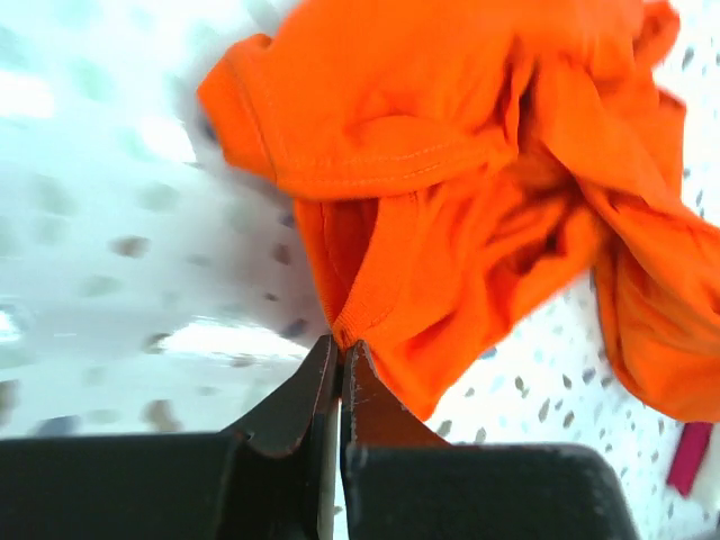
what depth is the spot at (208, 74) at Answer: 16.9 cm
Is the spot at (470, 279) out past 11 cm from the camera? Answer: Yes
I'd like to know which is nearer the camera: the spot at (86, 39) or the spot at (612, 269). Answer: The spot at (86, 39)
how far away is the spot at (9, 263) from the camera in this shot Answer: 16.1 cm
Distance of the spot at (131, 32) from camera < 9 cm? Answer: No
